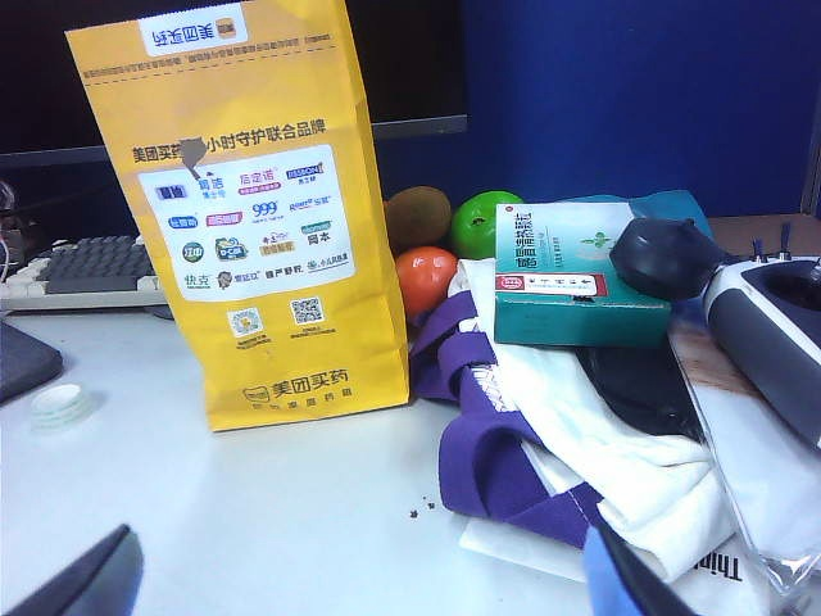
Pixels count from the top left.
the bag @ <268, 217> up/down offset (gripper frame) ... 5.7 cm down
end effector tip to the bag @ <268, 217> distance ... 28.5 cm
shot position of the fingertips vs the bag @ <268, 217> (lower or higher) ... lower
